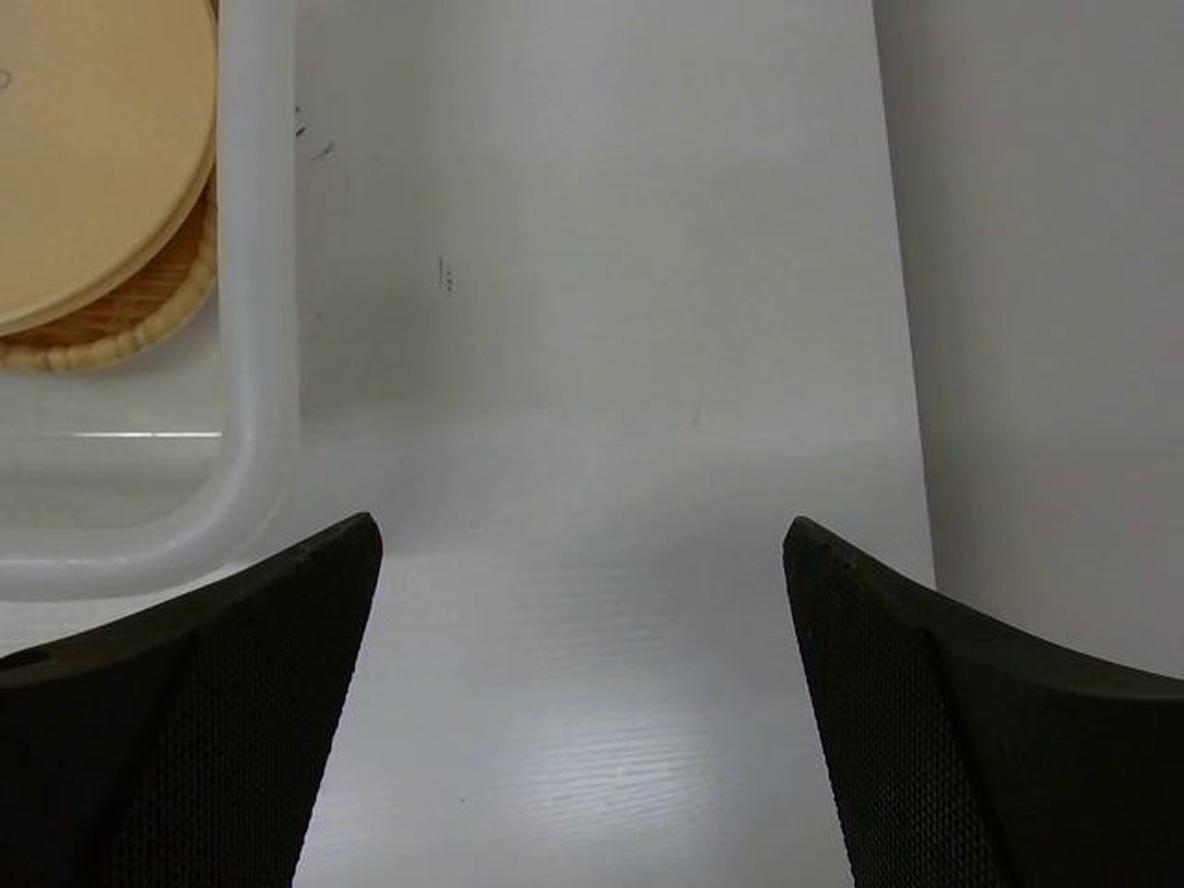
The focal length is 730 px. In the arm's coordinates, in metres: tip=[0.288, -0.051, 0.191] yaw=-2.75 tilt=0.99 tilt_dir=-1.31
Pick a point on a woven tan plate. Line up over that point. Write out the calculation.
Woven tan plate: pixel (108, 332)
Going straight down, the gripper lands at: (520, 522)
Error right in the picture ≈ -0.159 m
Error up in the picture ≈ 0.071 m
Picture right, in the arm's axes = (cos(yaw), sin(yaw)) = (cos(-2.75), sin(-2.75)) = (-0.924, -0.382)
Picture up, in the arm's axes = (-sin(yaw), cos(yaw)) = (0.382, -0.924)
Move = error right × picture right + error up × picture up = -0.159 × (-0.924, -0.382) + 0.071 × (0.382, -0.924) = (0.174, -0.005) m
Goal = tip + move = (0.288, -0.051) + (0.174, -0.005) = (0.462, -0.056) m
Distance to move = √(0.174² + (-0.005)²) = 0.174 m
Already lined up (within 0.02 m)? 0.174 ≥ 0.02, so no
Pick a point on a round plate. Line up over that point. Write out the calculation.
Round plate: pixel (108, 84)
Going straight down, the gripper lands at: (520, 522)
Error right in the picture ≈ -0.159 m
Error up in the picture ≈ 0.162 m
Picture right, in the arm's axes = (cos(yaw), sin(yaw)) = (cos(-2.75), sin(-2.75)) = (-0.924, -0.382)
Picture up, in the arm's axes = (-sin(yaw), cos(yaw)) = (0.382, -0.924)
Move = error right × picture right + error up × picture up = -0.159 × (-0.924, -0.382) + 0.162 × (0.382, -0.924) = (0.209, -0.089) m
Goal = tip + move = (0.288, -0.051) + (0.209, -0.089) = (0.497, -0.140) m
Distance to move = √(0.209² + (-0.089)²) = 0.227 m
Already lined up (within 0.02 m)? 0.227 ≥ 0.02, so no
